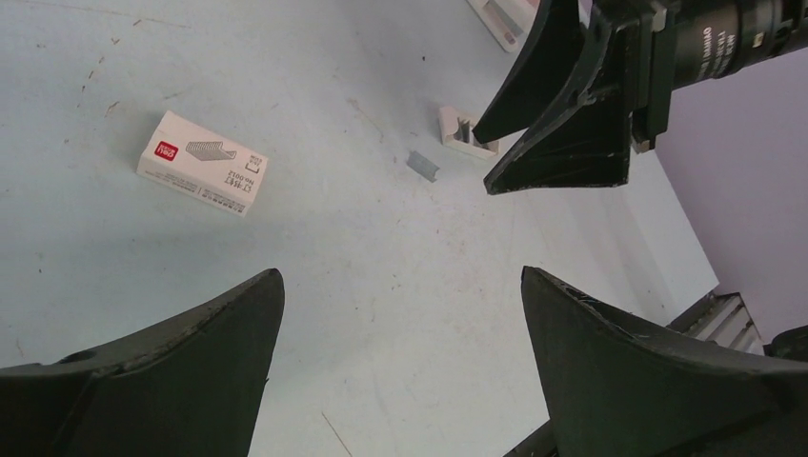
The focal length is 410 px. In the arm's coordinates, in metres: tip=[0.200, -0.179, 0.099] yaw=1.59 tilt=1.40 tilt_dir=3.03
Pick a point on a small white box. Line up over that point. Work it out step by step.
Small white box: pixel (191, 159)
Spot straight below the gripper: (298, 329)
Offset right in the image ≈ -0.072 m
Offset up in the image ≈ 0.071 m
Image right, in the arm's axes = (cos(yaw), sin(yaw)) = (cos(1.59), sin(1.59)) = (-0.019, 1.000)
Image up, in the arm's axes = (-sin(yaw), cos(yaw)) = (-1.000, -0.019)
Move = offset right · image right + offset up · image up = -0.072 · (-0.019, 1.000) + 0.071 · (-1.000, -0.019) = (-0.070, -0.073) m
New position = tip + move = (0.200, -0.179) + (-0.070, -0.073) = (0.130, -0.252) m
Distance to move = √((-0.070)² + (-0.073)²) = 0.101 m
Lined up before moving (within 0.02 m)? 0.101 ≥ 0.02, so no
